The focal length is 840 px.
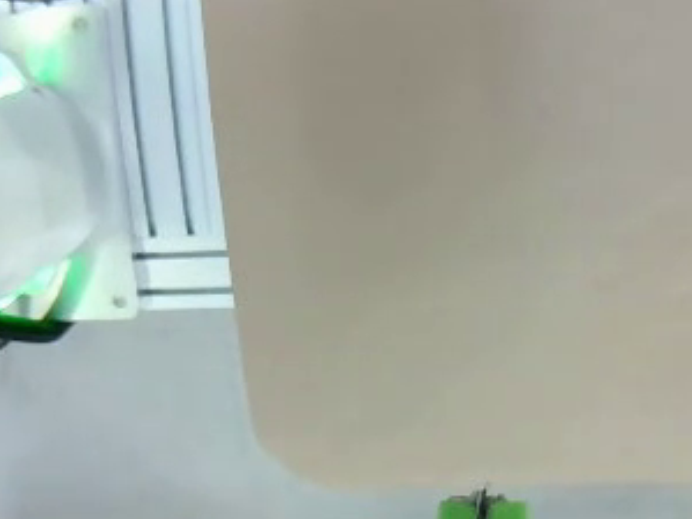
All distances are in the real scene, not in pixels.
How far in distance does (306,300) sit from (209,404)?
1155 millimetres

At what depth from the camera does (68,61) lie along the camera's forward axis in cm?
58.1

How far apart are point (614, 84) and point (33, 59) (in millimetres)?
408

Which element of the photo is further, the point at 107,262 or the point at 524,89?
the point at 107,262

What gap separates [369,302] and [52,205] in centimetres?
23.1

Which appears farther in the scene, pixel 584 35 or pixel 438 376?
pixel 438 376

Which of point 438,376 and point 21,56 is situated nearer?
point 438,376

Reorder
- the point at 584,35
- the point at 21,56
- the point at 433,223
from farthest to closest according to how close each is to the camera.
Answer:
1. the point at 21,56
2. the point at 433,223
3. the point at 584,35

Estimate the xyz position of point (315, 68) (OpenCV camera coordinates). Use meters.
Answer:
(-0.016, -0.098, 0.426)

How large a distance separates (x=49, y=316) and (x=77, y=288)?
33 mm

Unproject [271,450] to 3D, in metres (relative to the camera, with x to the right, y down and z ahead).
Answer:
(-0.047, 0.117, 0.513)

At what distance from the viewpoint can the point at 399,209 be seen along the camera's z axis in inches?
17.67

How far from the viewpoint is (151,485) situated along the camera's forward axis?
166.3 cm

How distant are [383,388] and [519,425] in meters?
0.085

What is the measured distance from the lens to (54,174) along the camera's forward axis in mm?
545

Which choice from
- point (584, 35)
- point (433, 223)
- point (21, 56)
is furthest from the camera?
point (21, 56)

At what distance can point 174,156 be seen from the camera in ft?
1.980

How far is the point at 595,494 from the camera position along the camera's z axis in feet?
5.111

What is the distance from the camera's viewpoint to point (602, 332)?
0.462 m

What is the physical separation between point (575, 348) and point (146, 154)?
335 millimetres

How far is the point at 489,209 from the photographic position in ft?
1.455

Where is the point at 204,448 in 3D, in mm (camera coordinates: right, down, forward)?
(-281, 364, 1611)

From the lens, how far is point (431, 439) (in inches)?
19.65
